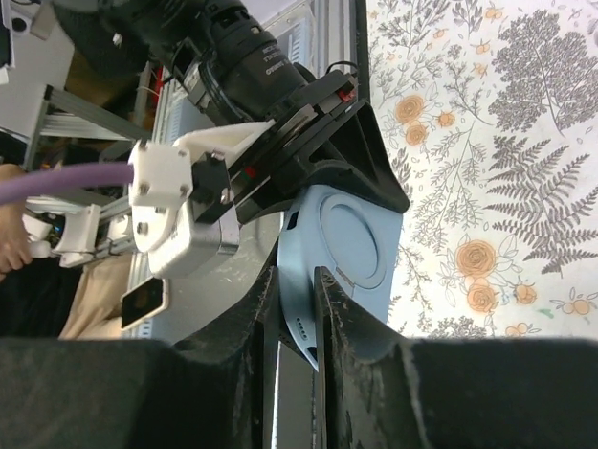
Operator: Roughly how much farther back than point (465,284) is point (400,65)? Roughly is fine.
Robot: ~13 cm
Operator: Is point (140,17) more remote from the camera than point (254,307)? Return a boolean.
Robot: True
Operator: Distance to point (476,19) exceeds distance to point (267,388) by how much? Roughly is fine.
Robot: ~38 cm
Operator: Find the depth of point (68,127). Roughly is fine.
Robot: ~221 cm
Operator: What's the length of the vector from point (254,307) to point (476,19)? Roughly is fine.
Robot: ~51 cm
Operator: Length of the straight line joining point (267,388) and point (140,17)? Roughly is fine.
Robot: ~15 cm
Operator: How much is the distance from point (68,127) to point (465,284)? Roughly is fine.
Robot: ~246 cm
